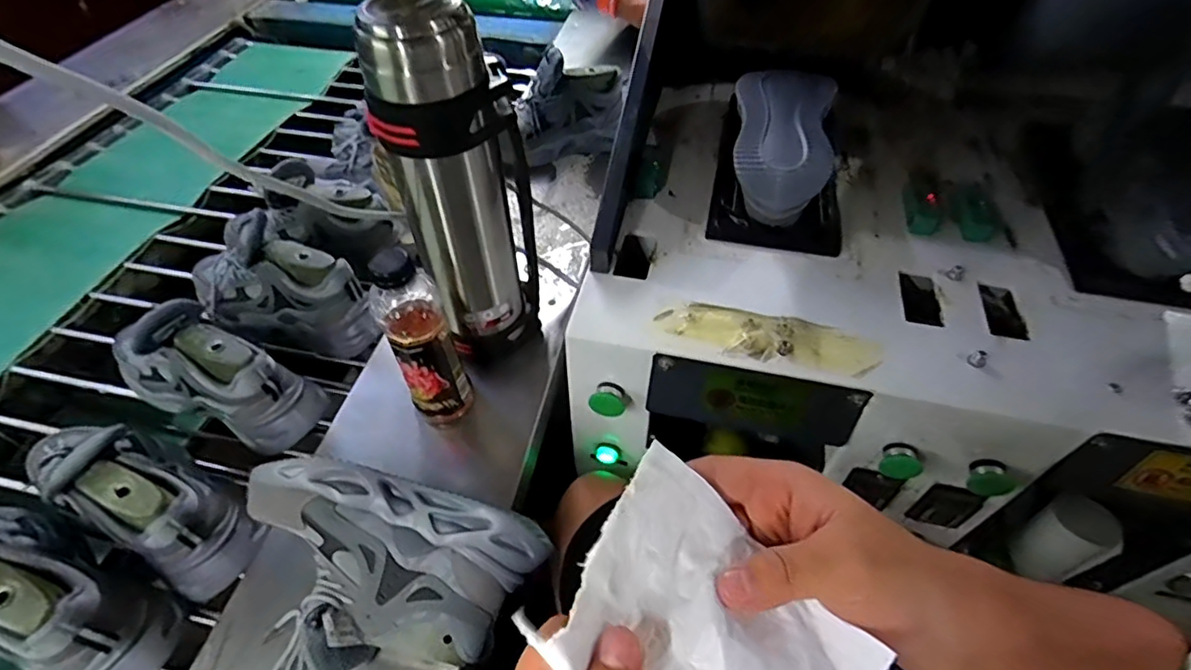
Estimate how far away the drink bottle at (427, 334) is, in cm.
61.6
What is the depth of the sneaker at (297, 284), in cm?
75.5
